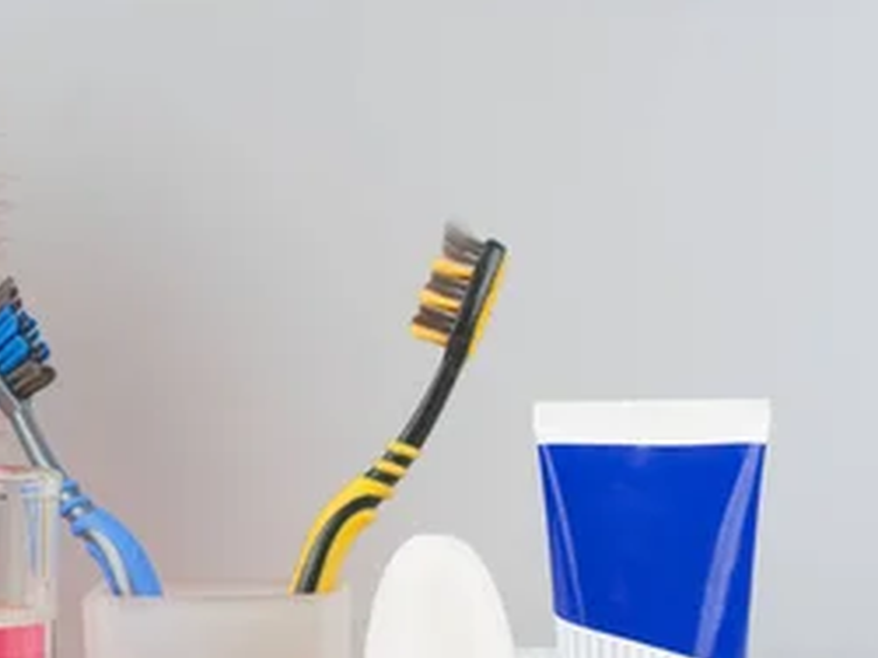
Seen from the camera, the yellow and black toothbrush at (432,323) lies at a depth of 1.02 m.
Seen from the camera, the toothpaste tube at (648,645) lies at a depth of 0.97 m.
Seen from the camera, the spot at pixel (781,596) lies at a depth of 1.24 m.
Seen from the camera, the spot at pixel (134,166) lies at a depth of 1.21 m.
